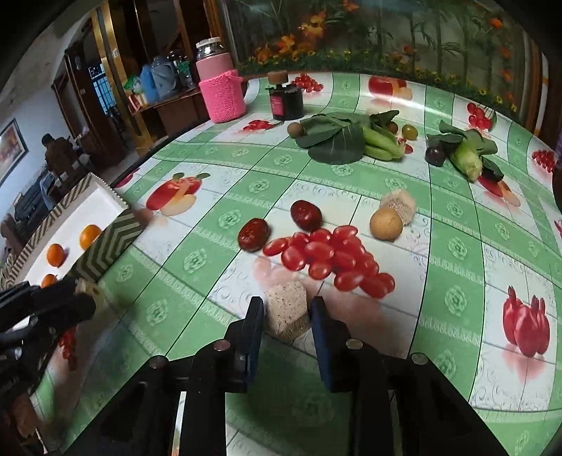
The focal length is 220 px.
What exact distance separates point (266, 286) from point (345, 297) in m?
0.053

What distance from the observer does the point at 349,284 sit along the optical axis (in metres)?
0.135

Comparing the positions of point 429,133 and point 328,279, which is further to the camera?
point 429,133

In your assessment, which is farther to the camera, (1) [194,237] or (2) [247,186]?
(2) [247,186]

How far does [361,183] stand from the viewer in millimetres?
195

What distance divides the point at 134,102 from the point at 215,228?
2003mm

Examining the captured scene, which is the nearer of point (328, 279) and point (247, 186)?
point (328, 279)

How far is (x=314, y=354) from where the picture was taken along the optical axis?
112mm

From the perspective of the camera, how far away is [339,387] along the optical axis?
65 mm

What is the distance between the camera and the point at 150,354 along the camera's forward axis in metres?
0.118

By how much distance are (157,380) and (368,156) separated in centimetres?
27.1

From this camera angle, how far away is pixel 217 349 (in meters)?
0.075

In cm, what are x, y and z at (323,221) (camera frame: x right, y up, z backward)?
(3.2, 2.3, -17.1)

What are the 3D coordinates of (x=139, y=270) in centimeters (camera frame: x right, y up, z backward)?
(-13.2, -1.9, -16.7)

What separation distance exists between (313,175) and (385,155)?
90 mm

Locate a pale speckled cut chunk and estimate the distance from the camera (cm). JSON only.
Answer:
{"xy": [286, 309], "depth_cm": 11.4}

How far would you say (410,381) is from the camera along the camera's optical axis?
2.24 inches

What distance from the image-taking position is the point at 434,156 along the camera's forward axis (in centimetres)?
20.0
